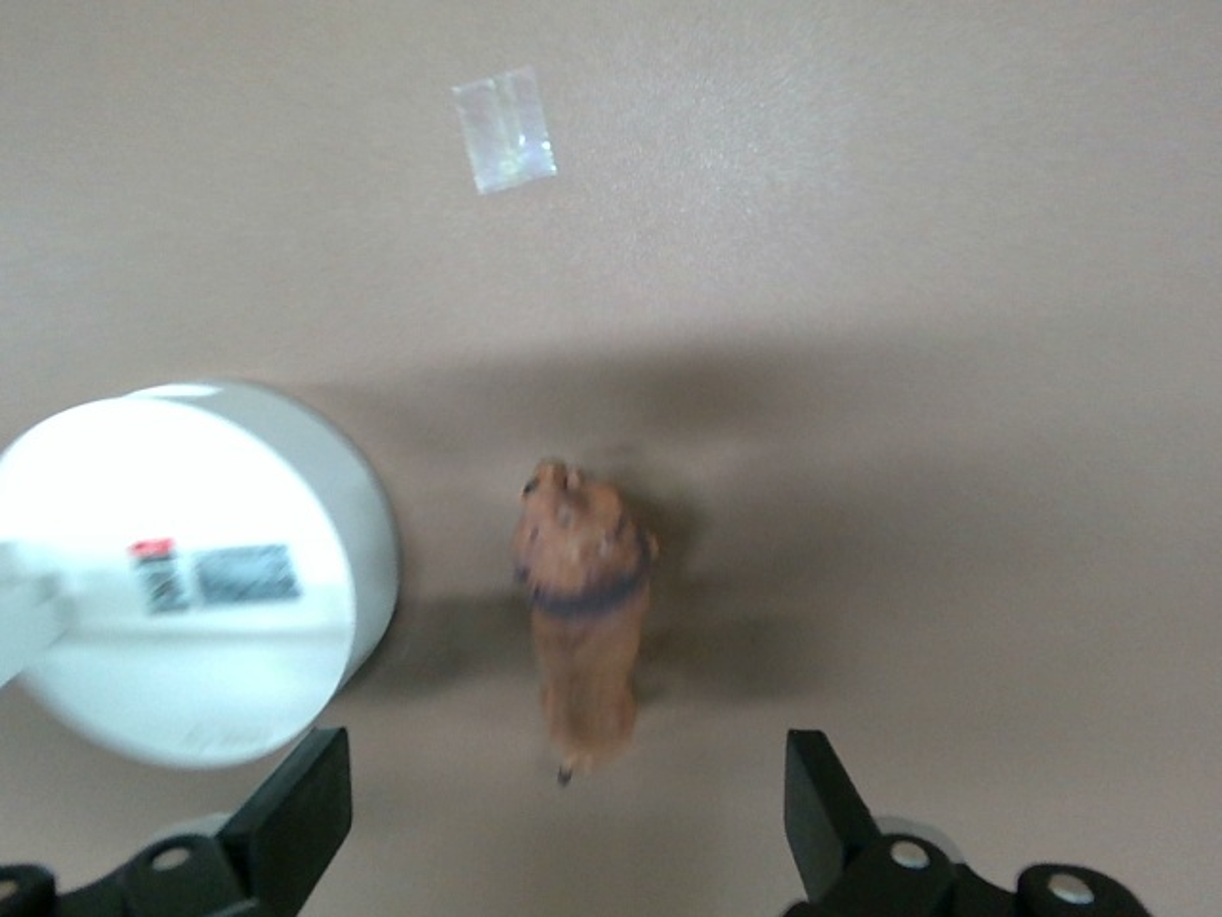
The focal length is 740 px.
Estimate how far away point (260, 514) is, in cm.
21.6
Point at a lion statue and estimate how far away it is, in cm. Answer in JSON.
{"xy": [585, 621], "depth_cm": 17.5}
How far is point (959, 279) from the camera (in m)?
0.21
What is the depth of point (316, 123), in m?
0.21
